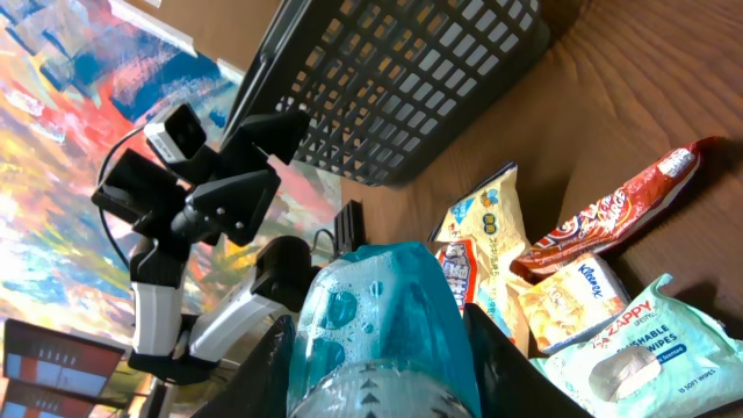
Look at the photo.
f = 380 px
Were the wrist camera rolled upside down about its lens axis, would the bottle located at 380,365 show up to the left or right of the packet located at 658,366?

right

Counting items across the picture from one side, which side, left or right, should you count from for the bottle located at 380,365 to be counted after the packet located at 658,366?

right

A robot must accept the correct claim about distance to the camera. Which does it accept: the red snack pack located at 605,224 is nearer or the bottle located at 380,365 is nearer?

the bottle is nearer

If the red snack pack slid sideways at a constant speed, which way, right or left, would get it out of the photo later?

left

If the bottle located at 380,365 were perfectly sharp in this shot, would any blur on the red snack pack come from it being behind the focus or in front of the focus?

behind the focus

